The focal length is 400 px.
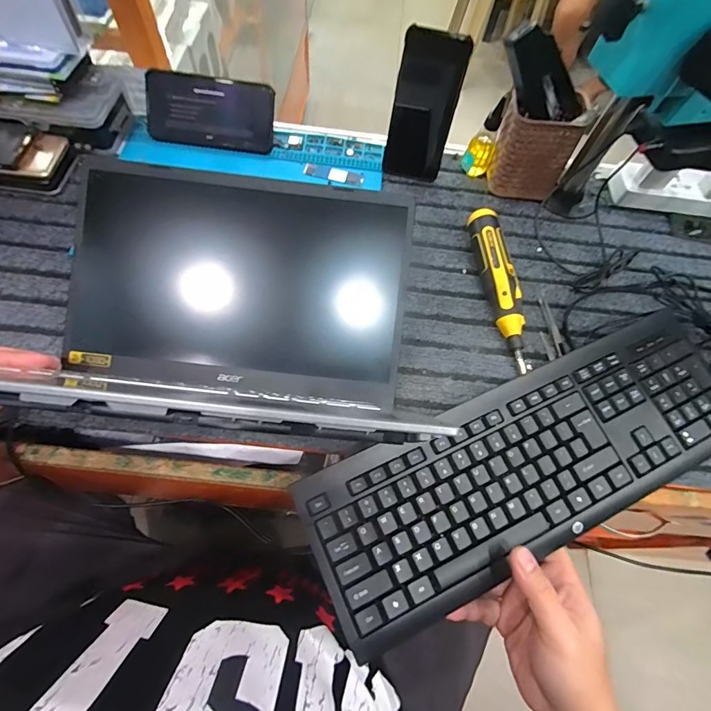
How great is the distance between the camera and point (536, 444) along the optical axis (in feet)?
1.22

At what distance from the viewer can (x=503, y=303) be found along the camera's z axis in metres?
0.44

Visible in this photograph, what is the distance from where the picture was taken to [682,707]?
115.4 cm

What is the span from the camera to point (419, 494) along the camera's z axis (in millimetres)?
352

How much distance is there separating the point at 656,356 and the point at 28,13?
0.77 m

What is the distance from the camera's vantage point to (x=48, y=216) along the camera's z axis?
0.48 m

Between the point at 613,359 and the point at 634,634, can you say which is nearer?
the point at 613,359

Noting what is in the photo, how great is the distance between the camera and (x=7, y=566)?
46.8cm

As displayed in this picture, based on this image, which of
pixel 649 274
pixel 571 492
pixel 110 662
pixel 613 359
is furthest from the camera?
pixel 649 274

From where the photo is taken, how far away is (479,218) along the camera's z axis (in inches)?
18.66

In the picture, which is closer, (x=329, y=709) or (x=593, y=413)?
(x=329, y=709)

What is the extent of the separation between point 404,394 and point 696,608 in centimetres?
141.8

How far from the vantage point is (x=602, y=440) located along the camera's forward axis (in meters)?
0.38

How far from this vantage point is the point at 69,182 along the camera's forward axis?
0.49m

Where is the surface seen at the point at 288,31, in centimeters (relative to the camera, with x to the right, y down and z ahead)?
(-20.8, -100.0, 123.9)

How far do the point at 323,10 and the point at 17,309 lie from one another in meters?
2.40

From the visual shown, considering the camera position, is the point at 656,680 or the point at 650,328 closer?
the point at 650,328

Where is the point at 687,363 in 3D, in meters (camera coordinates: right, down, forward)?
(0.342, 0.008, 0.414)

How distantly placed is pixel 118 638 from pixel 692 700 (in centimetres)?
161.8

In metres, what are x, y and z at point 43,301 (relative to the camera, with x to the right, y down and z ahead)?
(-0.337, -0.058, 0.434)

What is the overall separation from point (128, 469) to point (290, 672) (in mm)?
220

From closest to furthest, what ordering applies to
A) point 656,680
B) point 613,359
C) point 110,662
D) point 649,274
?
point 110,662
point 613,359
point 649,274
point 656,680

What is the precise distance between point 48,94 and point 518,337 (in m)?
0.61
